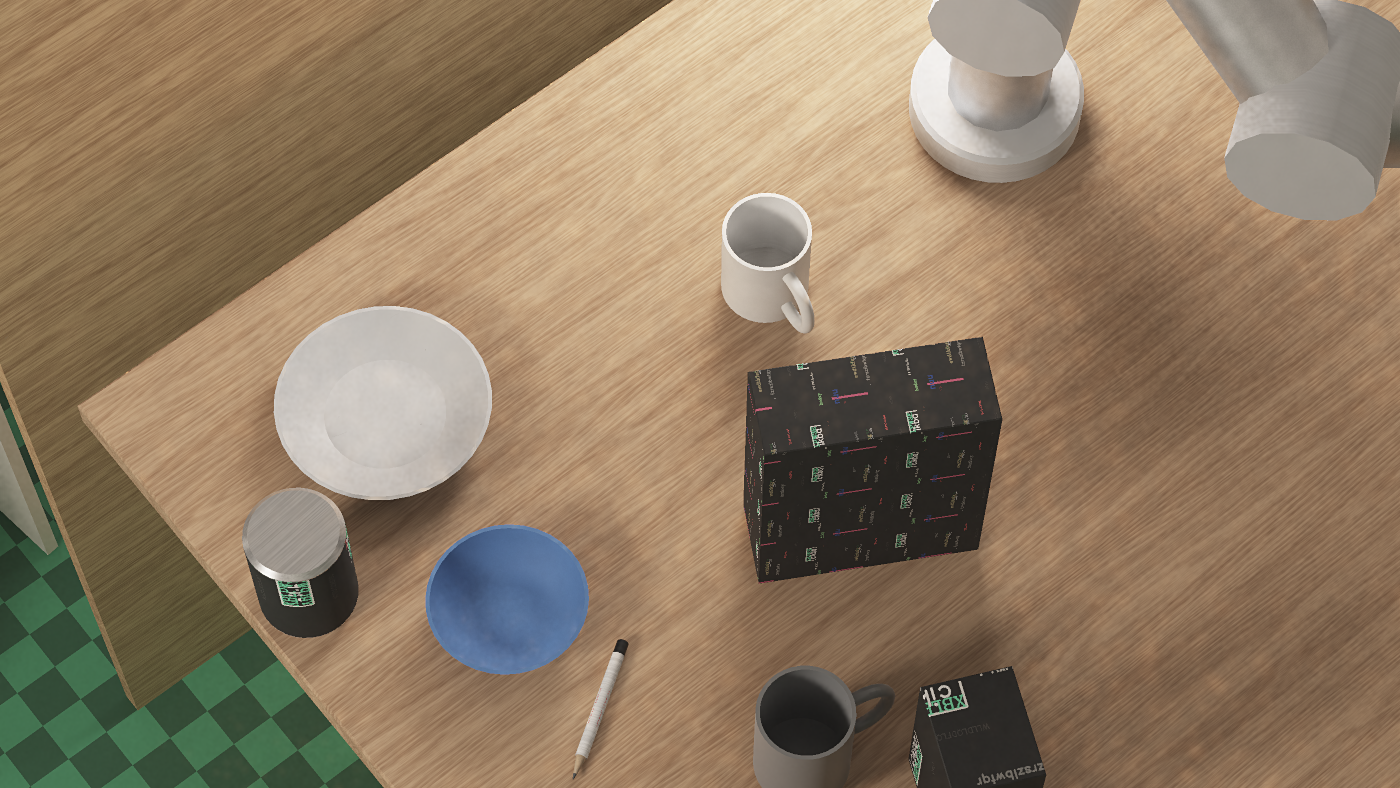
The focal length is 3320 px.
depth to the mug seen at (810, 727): 2.41 m.
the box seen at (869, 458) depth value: 2.31 m.
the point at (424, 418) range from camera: 2.52 m.
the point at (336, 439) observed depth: 2.52 m.
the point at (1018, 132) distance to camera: 2.61 m.
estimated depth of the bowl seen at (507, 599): 2.46 m.
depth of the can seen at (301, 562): 2.35 m.
